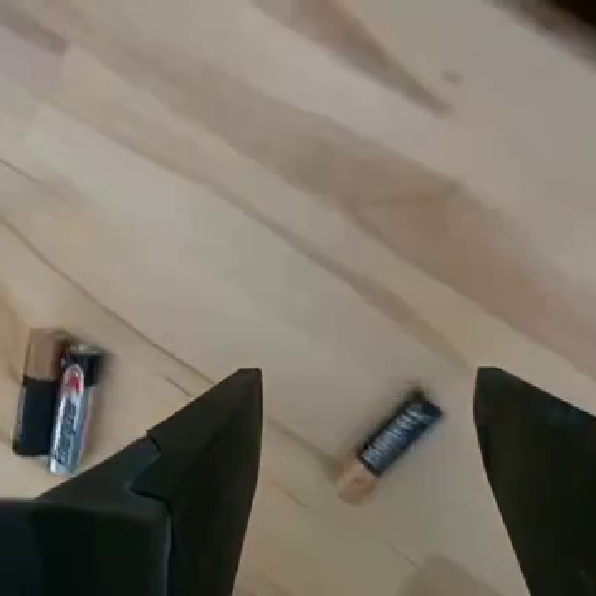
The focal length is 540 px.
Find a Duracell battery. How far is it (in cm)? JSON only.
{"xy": [419, 413], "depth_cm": 19.0}
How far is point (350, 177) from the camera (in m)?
0.189
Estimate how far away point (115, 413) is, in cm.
21.0
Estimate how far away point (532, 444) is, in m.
0.080
